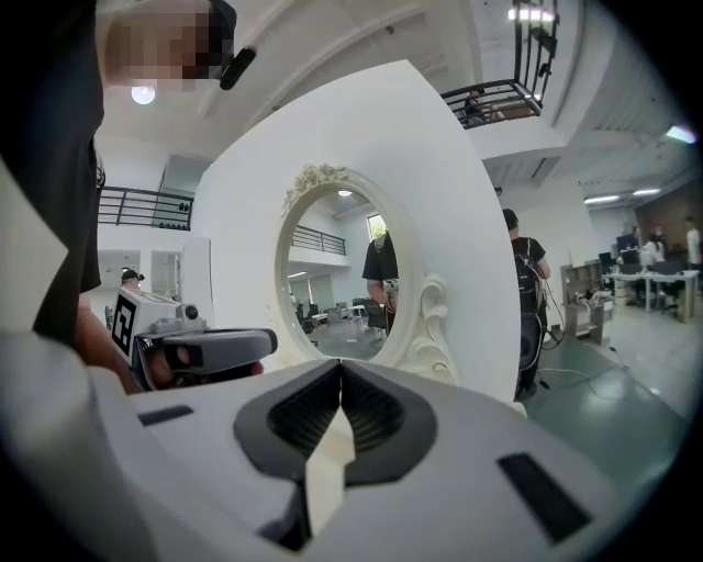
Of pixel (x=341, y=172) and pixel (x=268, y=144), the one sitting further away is pixel (x=268, y=144).
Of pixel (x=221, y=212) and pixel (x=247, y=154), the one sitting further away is pixel (x=221, y=212).
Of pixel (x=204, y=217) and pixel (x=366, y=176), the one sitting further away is pixel (x=204, y=217).
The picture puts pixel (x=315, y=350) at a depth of 55.3 cm.
